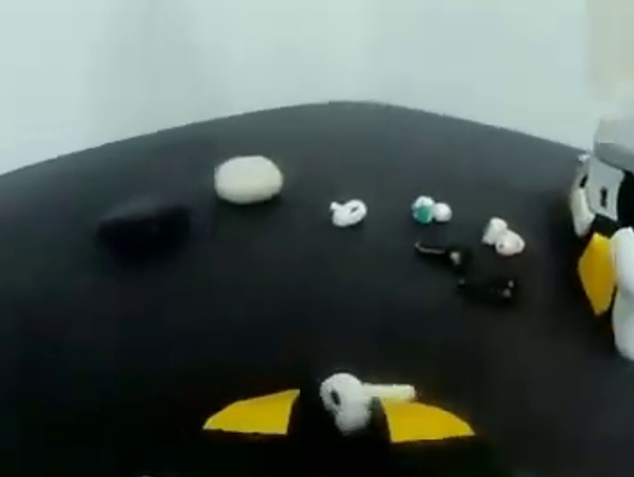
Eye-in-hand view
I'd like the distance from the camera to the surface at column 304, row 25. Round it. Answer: 65 cm.
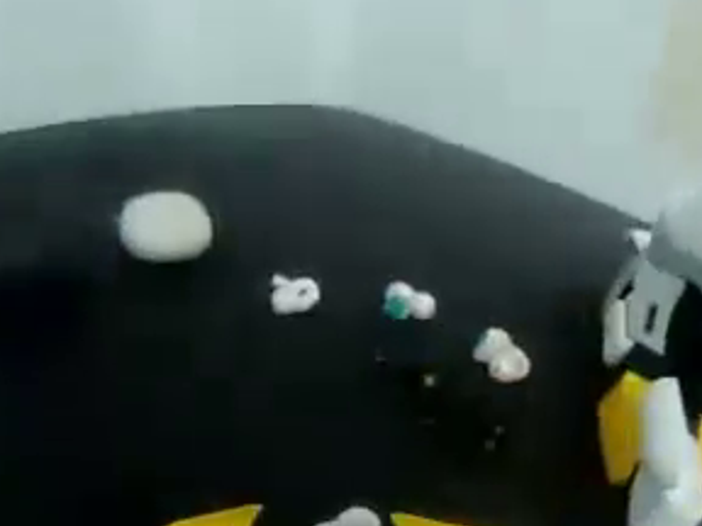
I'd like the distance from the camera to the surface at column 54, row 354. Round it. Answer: 18 cm.
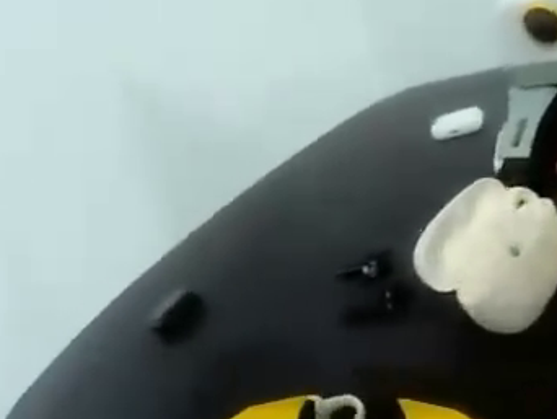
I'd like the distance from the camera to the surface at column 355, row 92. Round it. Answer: 74 cm.
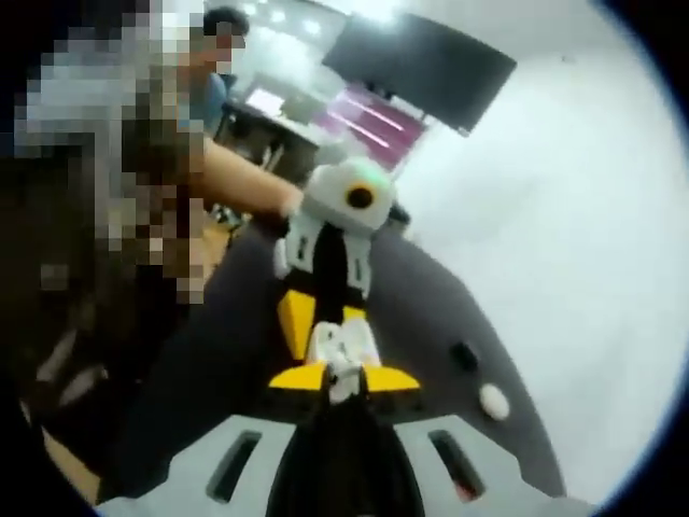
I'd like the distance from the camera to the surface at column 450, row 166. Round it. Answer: 122 cm.
